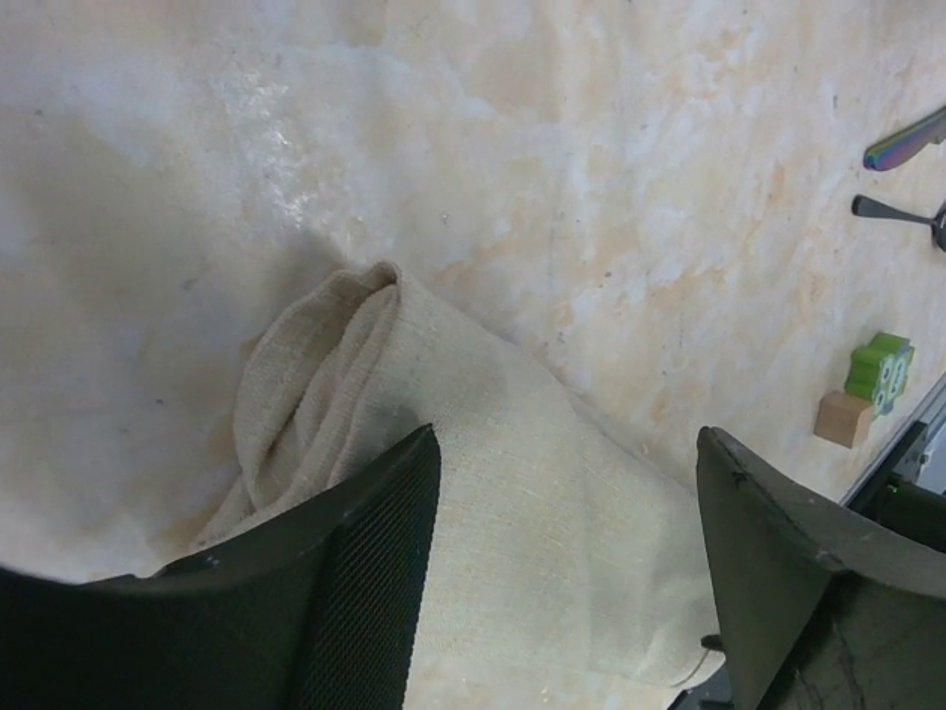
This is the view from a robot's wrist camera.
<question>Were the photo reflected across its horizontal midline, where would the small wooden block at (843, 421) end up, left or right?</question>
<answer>right</answer>
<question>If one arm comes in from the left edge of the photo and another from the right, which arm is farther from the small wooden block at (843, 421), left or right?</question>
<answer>left</answer>
